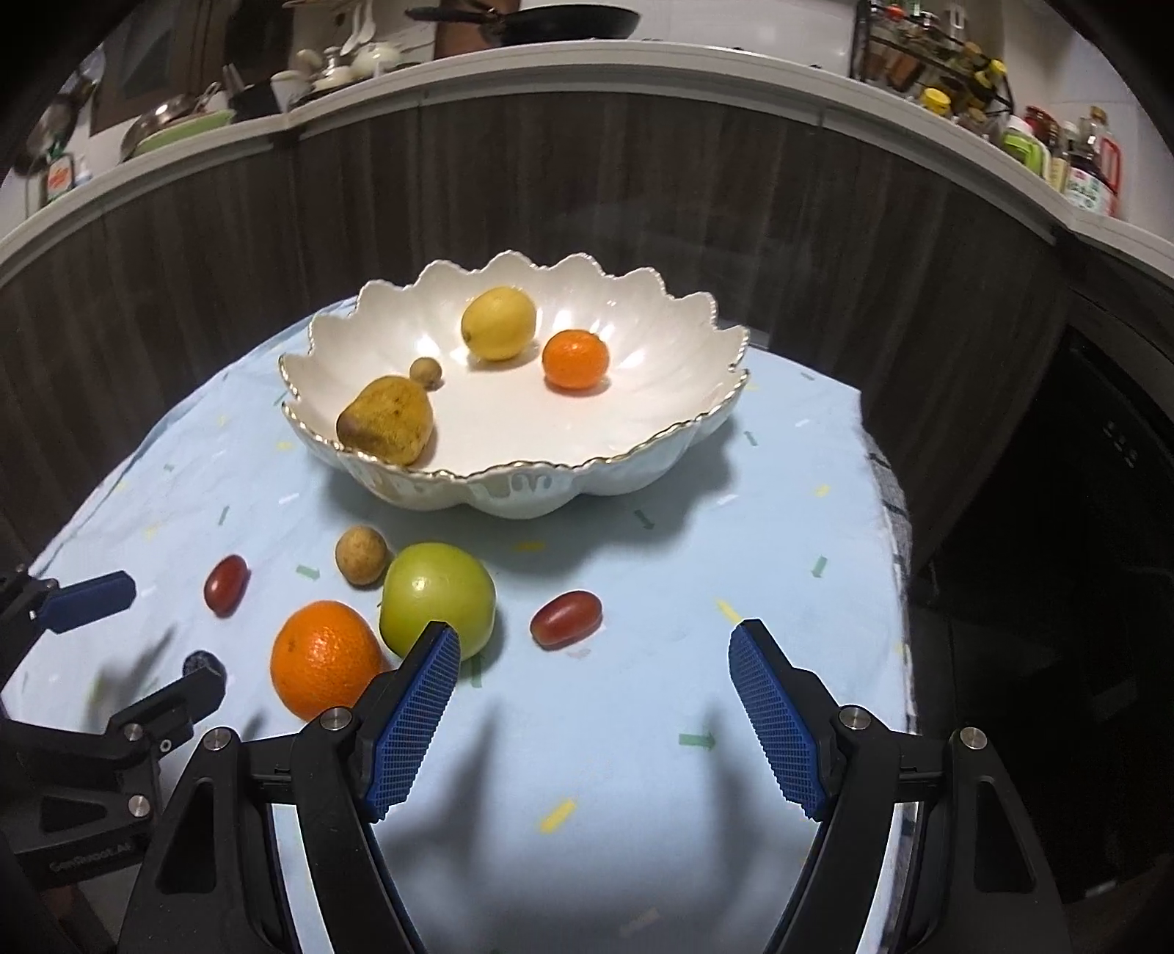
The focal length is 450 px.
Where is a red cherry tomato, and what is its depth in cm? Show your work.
Location: (572, 614)
Endpoints: (532, 634), (601, 603)
Size in pixels = sqrt((601 - 532)^2 + (634 - 603)^2) = 76 px
Actual size ≈ 3.1 cm
Depth = focal length * actual size / size in pixels = 450 * 3.1 / 76 = 18.4 cm
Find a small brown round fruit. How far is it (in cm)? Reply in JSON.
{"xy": [360, 551], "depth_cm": 18.0}
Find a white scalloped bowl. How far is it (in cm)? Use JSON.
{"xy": [515, 448], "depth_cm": 25.7}
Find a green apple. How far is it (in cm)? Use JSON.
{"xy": [434, 581], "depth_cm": 14.7}
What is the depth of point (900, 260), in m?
0.408
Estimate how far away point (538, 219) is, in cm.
56.1
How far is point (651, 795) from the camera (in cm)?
13.3
